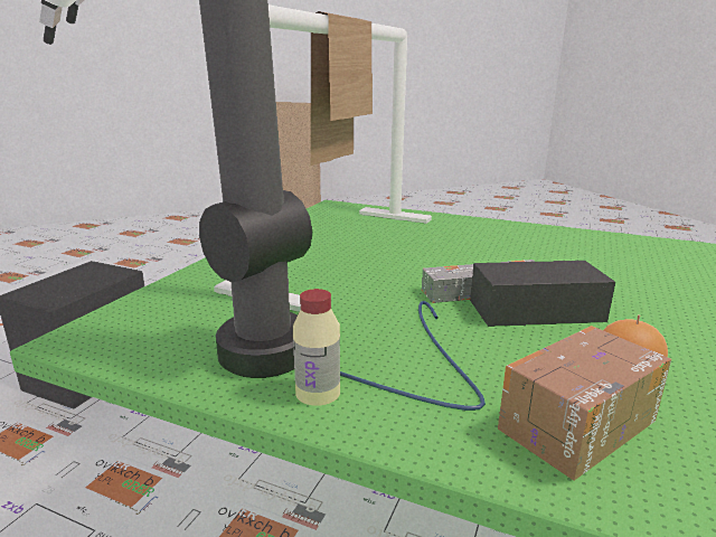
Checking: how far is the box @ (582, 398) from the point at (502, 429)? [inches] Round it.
4 in
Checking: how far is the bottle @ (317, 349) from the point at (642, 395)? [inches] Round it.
11 in
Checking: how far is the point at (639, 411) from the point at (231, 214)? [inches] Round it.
16 in
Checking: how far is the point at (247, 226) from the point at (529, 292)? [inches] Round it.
15 in
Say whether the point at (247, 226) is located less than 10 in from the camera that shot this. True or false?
False
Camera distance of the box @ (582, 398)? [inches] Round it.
16 in
